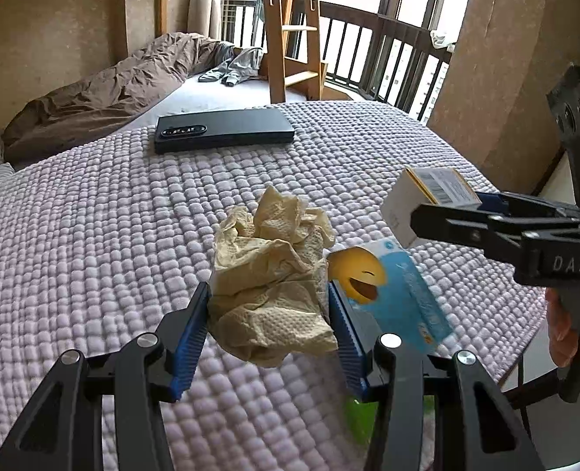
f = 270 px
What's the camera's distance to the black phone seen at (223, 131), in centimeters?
26.6 cm.
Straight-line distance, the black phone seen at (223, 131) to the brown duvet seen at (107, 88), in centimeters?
149.0 cm.
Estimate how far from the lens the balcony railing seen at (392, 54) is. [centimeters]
147.8 cm.
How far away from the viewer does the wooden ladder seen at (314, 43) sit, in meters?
1.196 m.
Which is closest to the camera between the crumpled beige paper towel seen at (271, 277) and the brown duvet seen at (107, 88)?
The crumpled beige paper towel.
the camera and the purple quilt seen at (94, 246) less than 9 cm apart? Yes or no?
No.
